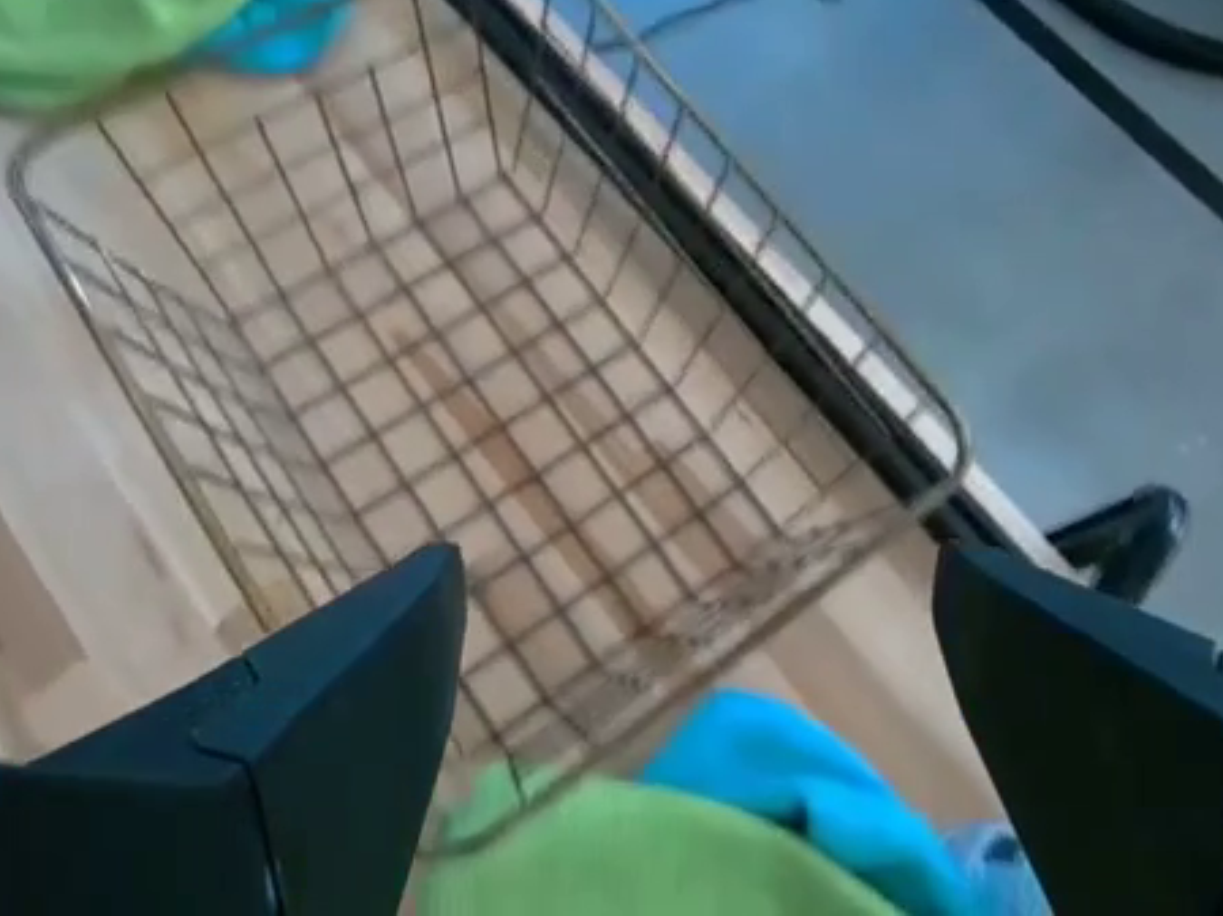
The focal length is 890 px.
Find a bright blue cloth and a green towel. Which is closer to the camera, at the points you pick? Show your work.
Bright blue cloth: at (754, 756), depth ~ 34.9 cm
Green towel: at (4, 20), depth ~ 44.4 cm
Comparison: 34.9 < 44.4
Closer: bright blue cloth
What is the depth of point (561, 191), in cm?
45.9
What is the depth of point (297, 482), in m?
0.394
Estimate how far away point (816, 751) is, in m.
0.350
